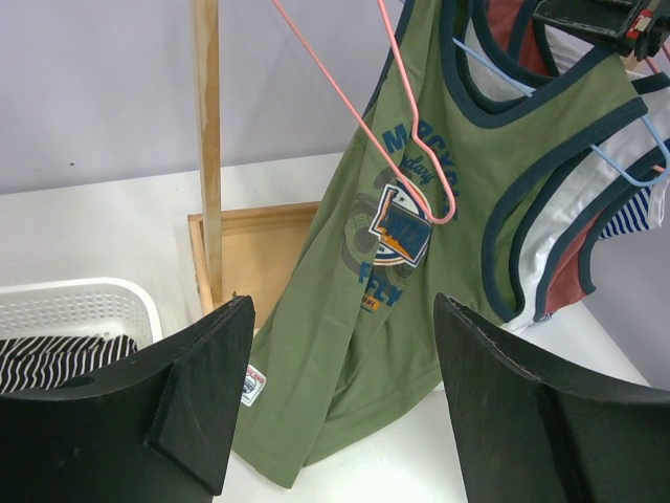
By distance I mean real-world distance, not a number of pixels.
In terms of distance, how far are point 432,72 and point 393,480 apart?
51.2cm

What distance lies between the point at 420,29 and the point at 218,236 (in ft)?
1.107

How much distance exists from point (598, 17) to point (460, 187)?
0.692 feet

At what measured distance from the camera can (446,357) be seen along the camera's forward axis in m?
0.131

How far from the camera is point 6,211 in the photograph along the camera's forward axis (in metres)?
0.653

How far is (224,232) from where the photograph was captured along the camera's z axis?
69.8cm

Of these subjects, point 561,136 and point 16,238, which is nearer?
point 561,136

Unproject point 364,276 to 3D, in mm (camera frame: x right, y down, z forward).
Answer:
(31, 30, 522)

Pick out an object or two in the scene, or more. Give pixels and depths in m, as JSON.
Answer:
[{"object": "striped garment", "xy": [58, 356], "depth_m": 0.500}, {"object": "white basket", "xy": [73, 310], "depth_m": 0.538}]

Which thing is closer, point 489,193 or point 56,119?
point 489,193

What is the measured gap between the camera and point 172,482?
0.268ft

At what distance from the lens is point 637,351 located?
2.441 feet

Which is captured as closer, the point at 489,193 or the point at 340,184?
the point at 489,193

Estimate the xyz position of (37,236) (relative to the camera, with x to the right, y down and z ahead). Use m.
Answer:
(-0.479, -0.025, 0.639)

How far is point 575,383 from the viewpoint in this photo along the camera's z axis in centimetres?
7.0

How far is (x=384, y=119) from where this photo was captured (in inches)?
19.39

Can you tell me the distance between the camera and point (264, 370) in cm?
52.4

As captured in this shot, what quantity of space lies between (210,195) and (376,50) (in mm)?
488
